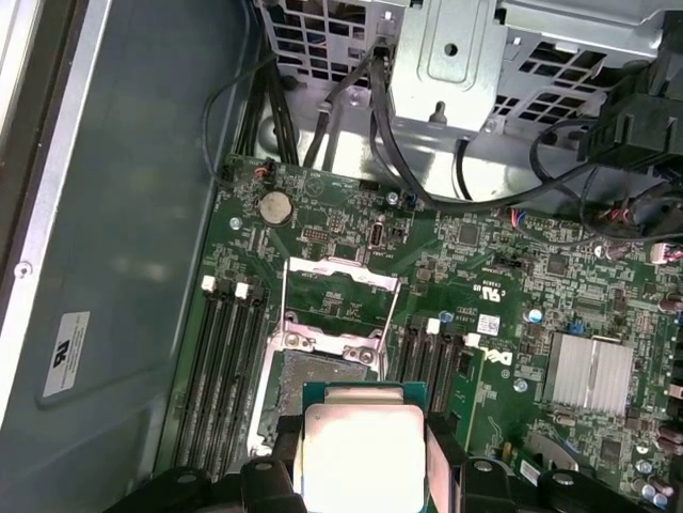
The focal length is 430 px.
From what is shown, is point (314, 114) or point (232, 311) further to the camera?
point (314, 114)

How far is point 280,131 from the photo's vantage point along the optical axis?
0.284 m

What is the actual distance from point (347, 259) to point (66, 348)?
158 mm

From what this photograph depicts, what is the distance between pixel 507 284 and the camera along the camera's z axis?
26.5 centimetres

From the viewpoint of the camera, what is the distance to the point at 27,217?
0.388 ft

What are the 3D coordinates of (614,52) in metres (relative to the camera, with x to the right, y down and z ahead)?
(0.129, -0.098, 0.196)

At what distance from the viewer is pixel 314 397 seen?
0.500 feet

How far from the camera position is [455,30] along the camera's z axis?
0.192 meters

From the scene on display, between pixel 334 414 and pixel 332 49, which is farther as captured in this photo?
pixel 332 49

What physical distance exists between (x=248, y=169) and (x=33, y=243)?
0.542 ft

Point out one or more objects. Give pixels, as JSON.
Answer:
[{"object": "cover", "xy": [320, 266]}]

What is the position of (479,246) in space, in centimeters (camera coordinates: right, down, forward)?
(8.9, -0.9, 26.7)

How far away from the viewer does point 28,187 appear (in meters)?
0.119

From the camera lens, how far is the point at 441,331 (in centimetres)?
25.7

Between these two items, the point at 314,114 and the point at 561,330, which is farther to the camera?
the point at 314,114

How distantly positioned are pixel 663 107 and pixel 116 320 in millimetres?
265

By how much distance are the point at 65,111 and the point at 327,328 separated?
0.593ft

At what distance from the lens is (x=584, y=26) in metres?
0.195
